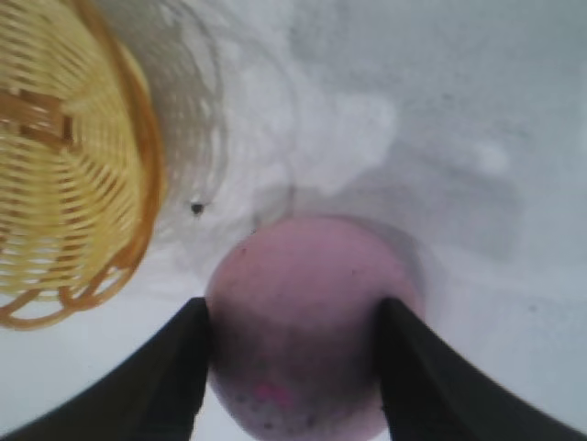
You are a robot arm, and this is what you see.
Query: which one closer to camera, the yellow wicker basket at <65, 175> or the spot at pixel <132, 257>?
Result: The spot at pixel <132, 257>
